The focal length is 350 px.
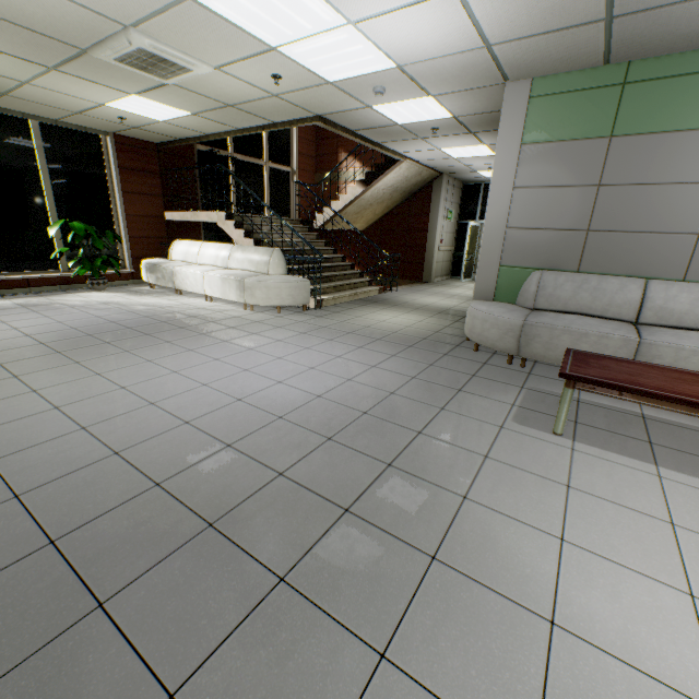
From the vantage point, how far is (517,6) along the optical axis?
2.89 m

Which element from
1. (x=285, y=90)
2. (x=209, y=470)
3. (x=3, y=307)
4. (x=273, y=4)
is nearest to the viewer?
(x=209, y=470)

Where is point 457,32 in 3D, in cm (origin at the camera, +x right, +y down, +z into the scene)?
(102, -300, 330)

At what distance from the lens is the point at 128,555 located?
1.60m

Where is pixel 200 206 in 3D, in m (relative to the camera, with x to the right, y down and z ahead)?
(-4.14, -3.95, 9.70)

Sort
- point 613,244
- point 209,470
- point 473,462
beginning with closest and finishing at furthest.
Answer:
1. point 209,470
2. point 473,462
3. point 613,244

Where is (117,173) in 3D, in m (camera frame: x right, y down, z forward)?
(-5.25, -3.99, 7.91)

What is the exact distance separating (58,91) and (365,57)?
488 centimetres

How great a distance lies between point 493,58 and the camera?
3.78 meters

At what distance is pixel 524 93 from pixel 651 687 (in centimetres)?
534

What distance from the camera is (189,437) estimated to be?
2.52 metres

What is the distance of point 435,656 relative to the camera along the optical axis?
1271 millimetres

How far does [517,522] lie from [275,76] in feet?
17.7

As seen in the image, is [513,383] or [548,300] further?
[548,300]

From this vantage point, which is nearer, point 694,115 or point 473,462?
point 473,462

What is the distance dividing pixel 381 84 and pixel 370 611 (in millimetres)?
5483

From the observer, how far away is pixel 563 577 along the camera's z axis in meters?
1.60

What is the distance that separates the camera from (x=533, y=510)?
1.98 meters

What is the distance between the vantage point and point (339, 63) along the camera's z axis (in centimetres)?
403

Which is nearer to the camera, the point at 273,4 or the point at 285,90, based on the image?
the point at 273,4

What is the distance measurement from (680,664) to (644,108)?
484 cm

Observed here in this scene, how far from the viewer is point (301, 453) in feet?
7.84

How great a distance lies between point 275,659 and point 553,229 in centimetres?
500
